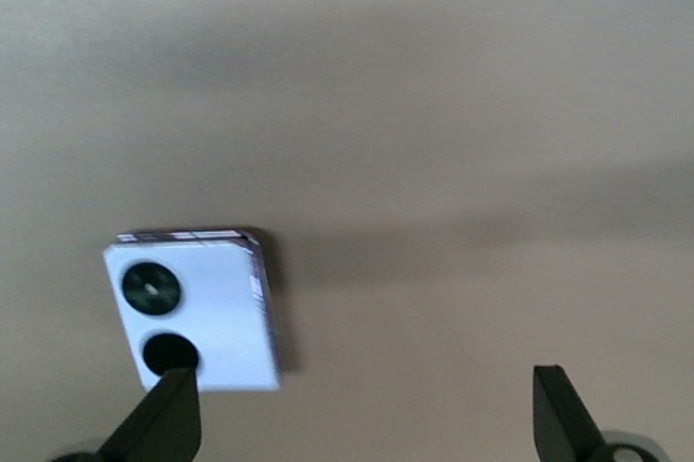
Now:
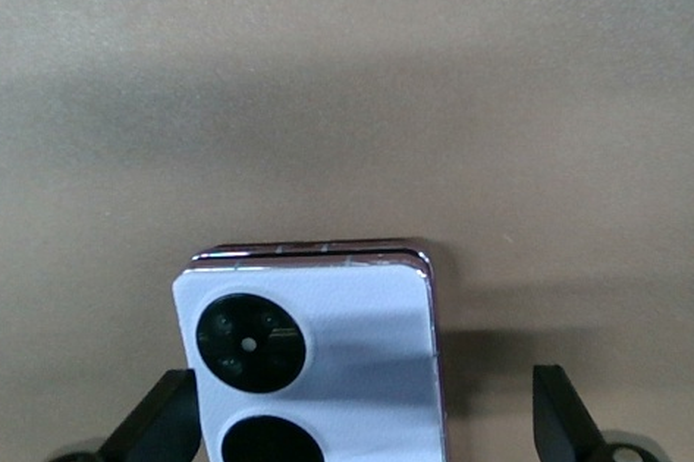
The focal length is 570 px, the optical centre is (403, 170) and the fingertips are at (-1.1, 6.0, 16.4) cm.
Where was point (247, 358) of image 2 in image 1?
[150, 298]
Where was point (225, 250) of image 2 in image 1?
[137, 234]
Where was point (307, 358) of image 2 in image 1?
[182, 297]
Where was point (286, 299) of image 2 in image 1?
[171, 264]
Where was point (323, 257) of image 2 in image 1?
[191, 239]
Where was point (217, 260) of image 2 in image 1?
[131, 240]
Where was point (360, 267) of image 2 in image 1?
[209, 246]
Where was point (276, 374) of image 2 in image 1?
[165, 306]
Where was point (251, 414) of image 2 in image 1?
[154, 330]
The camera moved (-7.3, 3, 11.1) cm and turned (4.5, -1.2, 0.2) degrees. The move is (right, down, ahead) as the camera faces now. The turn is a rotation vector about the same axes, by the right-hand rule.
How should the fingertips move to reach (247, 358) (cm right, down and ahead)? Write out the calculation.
In image 1: (150, 298)
Lens distortion: small
With the camera's turn undone = (150, 298) rotated by (-4.5, 1.2, -0.2) degrees = (160, 345)
Disparity in x = 160 - 247 = -87 px
Pixels from centre = 160 - 403 = -243 px
Depth = (focal length × move right - pixels from centre × move ahead) / disparity = (570 × (-7.3) - (-243) × 11.1) / (-87) = (-4161 - (-2697.3)) / (-87) = -1463.7 / (-87) = 16.8 cm
Right of the camera = (x - centre x) × depth / focal length = (247 - 403) × 16.8 / 570 = -4.6 cm
Down from the camera = (y - centre y) × depth / focal length = (358 - 170) × 16.8 / 570 = 5.5 cm
Offset = (right, down, depth) - fingertips = (-4.6, 5.5, 16.8) - (-1.1, 6.0, 16.4) = (-3.5, -0.5, 0.4) cm
Would closing now pinch that exact spot? maybe
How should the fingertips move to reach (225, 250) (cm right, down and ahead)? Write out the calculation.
In image 1: (137, 234)
Lens distortion: small
With the camera's turn undone = (137, 234) rotated by (-4.5, 1.2, -0.2) degrees = (149, 280)
Disparity in x = 149 - 225 = -76 px
Pixels from centre = 149 - 403 = -254 px
Depth = (focal length × move right - pixels from centre × move ahead) / disparity = (570 × (-7.3) - (-254) × 11.1) / (-76) = (-4161 - (-2819.4)) / (-76) = -1341.6 / (-76) = 17.7 cm
Right of the camera = (x - centre x) × depth / focal length = (225 - 403) × 17.7 / 570 = -5.5 cm
Down from the camera = (y - centre y) × depth / focal length = (250 - 170) × 17.7 / 570 = 2.5 cm
Offset = (right, down, depth) - fingertips = (-5.5, 2.5, 17.7) - (-1.1, 6.0, 16.4) = (-4.4, -3.5, 1.3) cm
Would closing now pinch that exact spot? no
